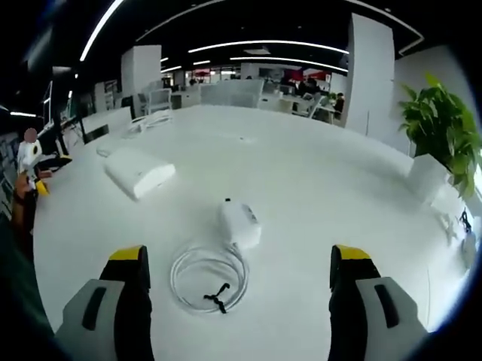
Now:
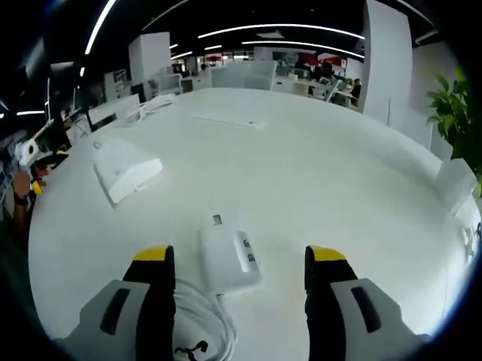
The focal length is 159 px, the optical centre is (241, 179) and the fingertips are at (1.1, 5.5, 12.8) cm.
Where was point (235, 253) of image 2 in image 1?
[244, 215]
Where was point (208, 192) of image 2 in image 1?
[216, 187]
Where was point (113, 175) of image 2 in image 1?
[135, 176]
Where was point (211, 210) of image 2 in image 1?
[222, 196]
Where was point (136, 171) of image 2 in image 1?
[155, 173]
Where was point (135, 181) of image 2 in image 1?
[155, 181]
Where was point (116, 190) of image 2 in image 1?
[139, 187]
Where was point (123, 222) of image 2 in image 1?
[148, 212]
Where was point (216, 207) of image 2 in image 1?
[226, 195]
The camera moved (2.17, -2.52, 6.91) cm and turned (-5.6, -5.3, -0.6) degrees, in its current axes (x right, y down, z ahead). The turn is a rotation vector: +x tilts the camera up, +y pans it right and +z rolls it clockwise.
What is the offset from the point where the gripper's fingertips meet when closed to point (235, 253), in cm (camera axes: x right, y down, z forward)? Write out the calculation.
Match in image 1: (244, 215)
Lens distortion: too large to triangulate
Estimated depth ≈ 9.1 cm
Right of the camera ≈ -0.3 cm
Down from the camera ≈ 4.6 cm
Offset = (right, down, depth) - fingertips = (-0.3, 4.6, 9.1) - (1.1, 5.5, 12.8) = (-1.4, -0.9, -3.7) cm
Would the fingertips close on that exact spot? maybe
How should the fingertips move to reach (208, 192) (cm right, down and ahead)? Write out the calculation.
Match in image 1: (216, 187)
Lens distortion: small
Corrected for the turn = (216, 187) rotated by (5.6, 5.3, 0.6) degrees = (231, 171)
Disparity in x = 231 - 208 = 23 px
Pixels from centre = 231 - 241 = -10 px
Depth = (focal length × move right - pixels from centre × move ahead) / disparity = (159 × 2.17 - (-10) × 6.91) / 23 = (345.03 - (-69.1)) / 23 = 414.13 / 23 = 18.0 cm
Right of the camera = (x - centre x) × depth / focal length = (208 - 241) × 18.0 / 159 = -3.7 cm
Down from the camera = (y - centre y) × depth / focal length = (192 - 179) × 18.0 / 159 = 1.5 cm
Offset = (right, down, depth) - fingertips = (-3.7, 1.5, 18.0) - (1.1, 5.5, 12.8) = (-4.8, -4.0, 5.2) cm
Would the fingertips close on that exact spot? no
